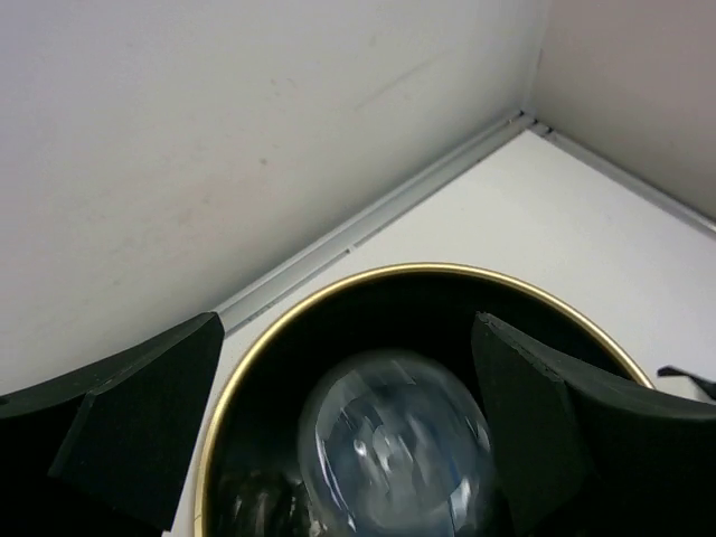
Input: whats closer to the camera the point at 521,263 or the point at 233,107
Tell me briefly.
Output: The point at 233,107, I think.
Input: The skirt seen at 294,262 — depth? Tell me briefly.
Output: I'd need a view that shows the skirt, and this one doesn't.
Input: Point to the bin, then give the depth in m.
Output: 431,267, 0.256 m
